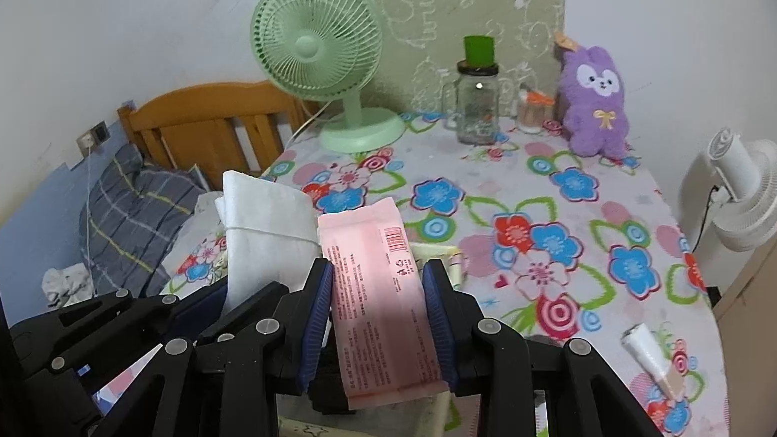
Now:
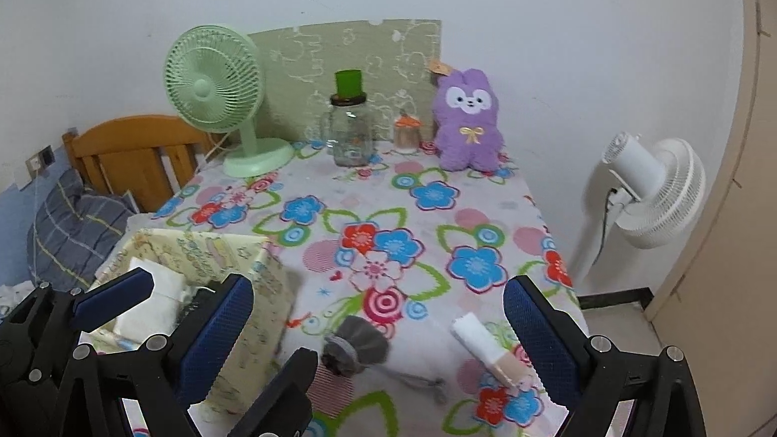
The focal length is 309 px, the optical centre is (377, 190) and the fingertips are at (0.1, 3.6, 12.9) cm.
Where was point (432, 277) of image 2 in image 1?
[597, 281]
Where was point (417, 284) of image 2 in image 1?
[585, 290]
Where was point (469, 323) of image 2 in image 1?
[642, 334]
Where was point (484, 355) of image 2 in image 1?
[656, 368]
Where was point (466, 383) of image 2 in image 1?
[638, 397]
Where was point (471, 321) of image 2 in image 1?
[644, 333]
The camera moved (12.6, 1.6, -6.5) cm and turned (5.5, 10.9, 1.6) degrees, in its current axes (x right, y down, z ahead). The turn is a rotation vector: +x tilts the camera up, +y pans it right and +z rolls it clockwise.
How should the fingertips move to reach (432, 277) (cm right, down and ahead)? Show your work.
In image 1: (597, 281)
Lens distortion: too large to triangulate
Depth ≈ 36.1 cm
Right of the camera ≈ 6.7 cm
Down from the camera ≈ 10.6 cm
Offset = (right, down, depth) − fingertips = (6.7, 10.6, 36.1) − (0.1, 3.6, 12.9) = (6.6, 7.0, 23.2) cm
If I closed now, would that point be between the fingertips? no
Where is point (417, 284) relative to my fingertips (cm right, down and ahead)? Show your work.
In image 1: (585, 290)
Lens distortion: too large to triangulate
Depth ≈ 35.2 cm
Right of the camera ≈ 4.7 cm
Down from the camera ≈ 11.1 cm
Offset = (right, down, depth) − fingertips = (4.7, 11.1, 35.2) − (0.1, 3.6, 12.9) = (4.6, 7.5, 22.3) cm
If I closed now, would that point be between the fingertips? no
